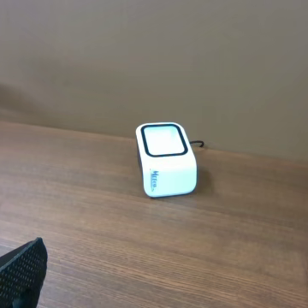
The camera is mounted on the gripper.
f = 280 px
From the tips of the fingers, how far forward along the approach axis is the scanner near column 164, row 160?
The axial distance from the jaws to the scanner near column 164, row 160 is 32.9 centimetres.
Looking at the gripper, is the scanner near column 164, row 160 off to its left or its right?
From the hand's current position, the scanner near column 164, row 160 is to the left.
